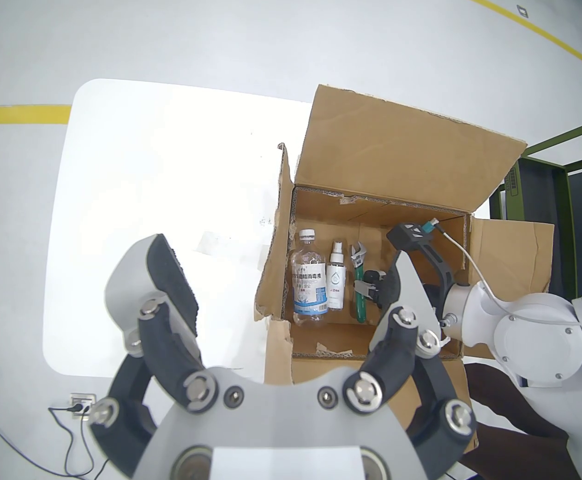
Can you tell how far the power strip near (85, 401) is from the camera (millimeters)? Roughly is fine.
Answer:
The range from the camera to the power strip near (85, 401) is 825 mm.
What's the depth to pixel (261, 59) (millimeters)? Roughly is fine.
Answer:
The z-distance from the camera to pixel (261, 59) is 1140 mm.
I'd like to know how much farther pixel (182, 51) is than pixel (89, 378) from where the camera is. Give it in millimeters. Roughly is fine.
Answer:
The camera's distance to pixel (182, 51) is greater than its distance to pixel (89, 378) by 214 mm.
Would pixel (383, 198) be farther from the viewpoint than pixel (188, 39)? True or false?
Answer:
false
How far does the camera sit from pixel (215, 98) (millimeters)? Roughly is fine.
Answer:
From the viewpoint of this photo, pixel (215, 98) is 458 mm away.
Please tell me the depth of pixel (319, 154) as seen from the camera. Give it in millimeters. Roughly is fine.
Answer:
From where the picture was taken, pixel (319, 154) is about 280 mm away.
